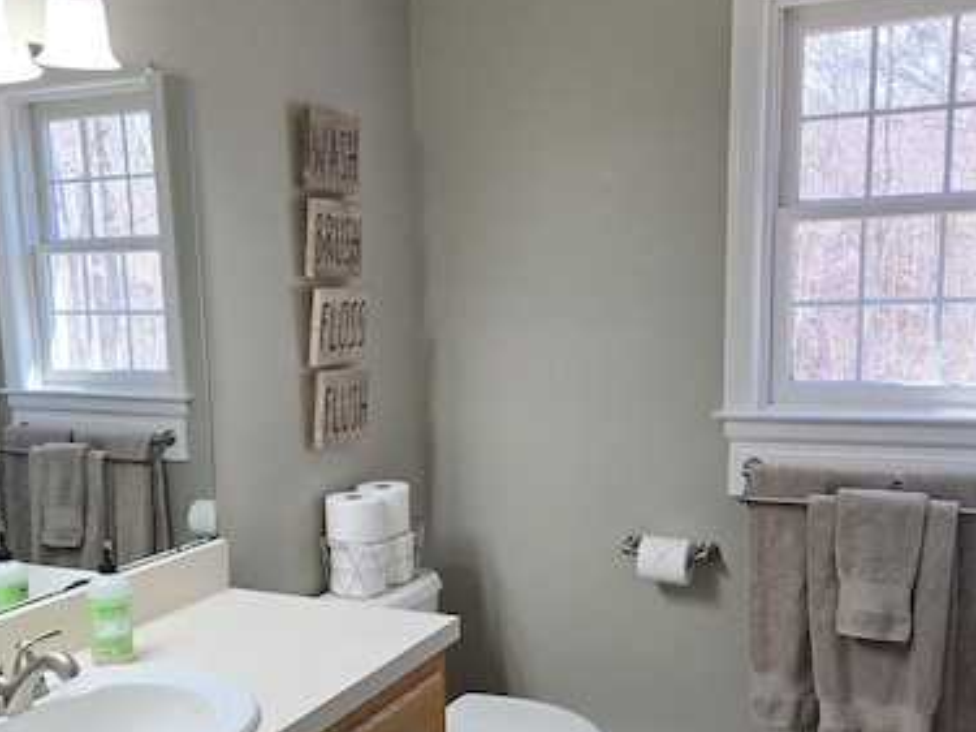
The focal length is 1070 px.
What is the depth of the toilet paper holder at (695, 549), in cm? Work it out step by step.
Opposite edges: (622, 546), (721, 556)
Actual size ≈ 25.7 cm
Apparent size = √((721 - 622)² + (556 - 546)²) = 100 px
Depth = focal length · actual size / apparent size = 1070 · 25.7 / 100 = 275.0 cm
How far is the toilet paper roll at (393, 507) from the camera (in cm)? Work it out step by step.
Opposite edges: (356, 490), (410, 490)
Actual size ≈ 13.3 cm
Apparent size = 410 - 356 = 54 px
Depth = focal length · actual size / apparent size = 1070 · 13.3 / 54 = 263.5 cm
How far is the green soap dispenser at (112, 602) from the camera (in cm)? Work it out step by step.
Opposite edges: (104, 540), (113, 664)
Actual size ≈ 20.7 cm
Apparent size = √((113 - 104)² + (664 - 540)²) = 124 px
Depth = focal length · actual size / apparent size = 1070 · 20.7 / 124 = 178.6 cm
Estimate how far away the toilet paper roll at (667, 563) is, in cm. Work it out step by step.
Opposite edges: (635, 560), (692, 560)
Actual size ≈ 14.6 cm
Apparent size = 692 - 635 = 57 px
Depth = focal length · actual size / apparent size = 1070 · 14.6 / 57 = 274.1 cm
